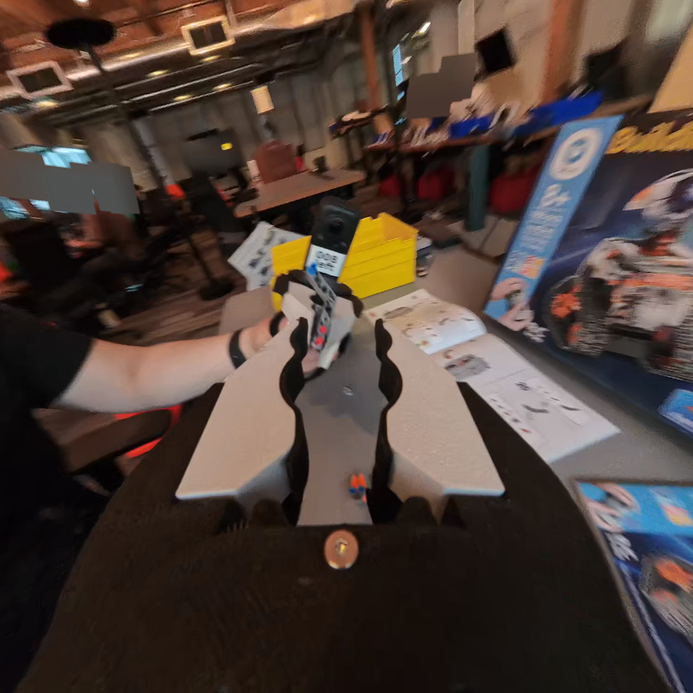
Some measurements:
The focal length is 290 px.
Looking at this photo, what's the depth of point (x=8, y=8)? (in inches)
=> ~134.1 inches
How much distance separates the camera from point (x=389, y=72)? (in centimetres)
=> ~486.1 centimetres
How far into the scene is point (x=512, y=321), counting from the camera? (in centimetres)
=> ~37.6 centimetres
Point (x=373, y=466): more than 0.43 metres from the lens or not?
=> nope
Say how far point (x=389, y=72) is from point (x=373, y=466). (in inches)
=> ~259.4 inches
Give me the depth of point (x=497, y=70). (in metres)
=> ~1.976 metres
